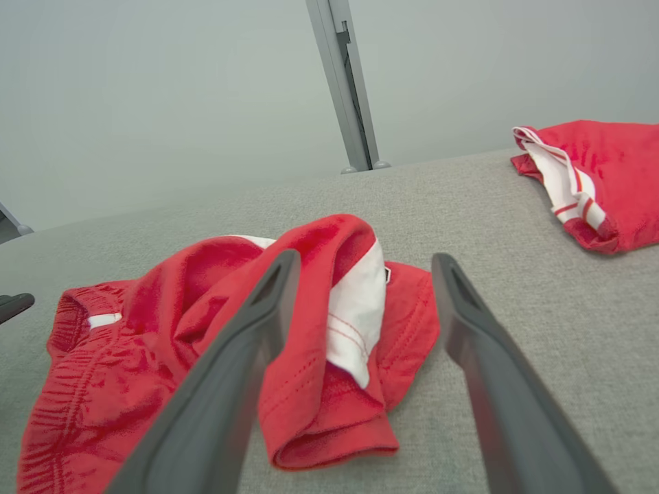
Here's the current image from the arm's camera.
### The point at column 326, row 431 and the point at column 312, row 272: which one is nearer to the camera?
point at column 326, row 431

### The point at column 63, row 229 and the point at column 184, row 225: which one is nearer to the camera?
point at column 184, row 225

### The point at column 212, row 186 and the point at column 71, row 399: which one is nearer to the camera?
point at column 71, row 399

### camera to the point at column 336, row 414 distance pls
Use cm.
12.8

